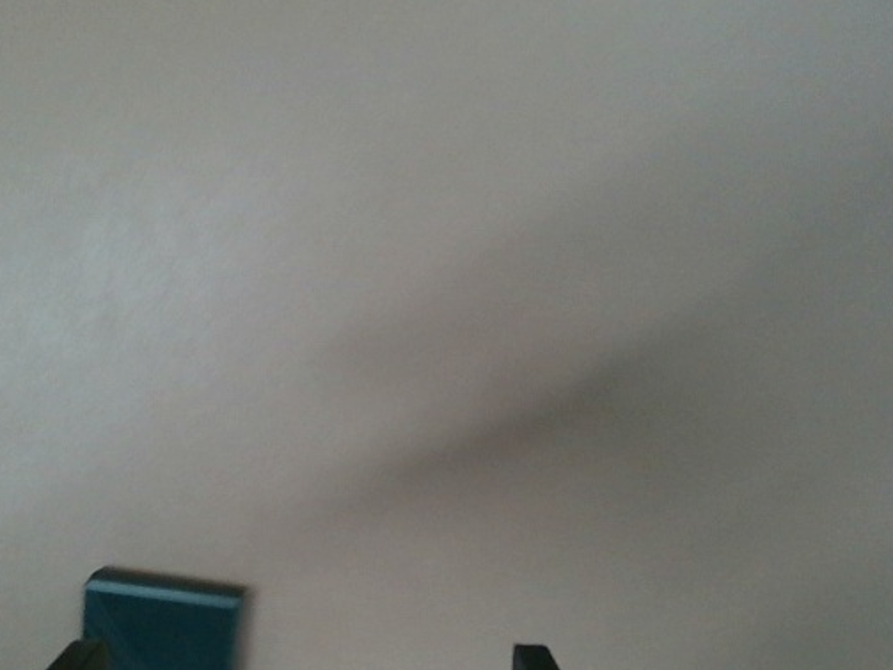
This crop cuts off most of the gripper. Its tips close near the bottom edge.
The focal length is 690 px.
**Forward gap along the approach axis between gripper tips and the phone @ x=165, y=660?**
6.1 in

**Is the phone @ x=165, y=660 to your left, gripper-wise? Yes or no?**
Yes

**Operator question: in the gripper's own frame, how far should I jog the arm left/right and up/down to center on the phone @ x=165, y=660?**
Left: 3.2 in; down: 3.0 in

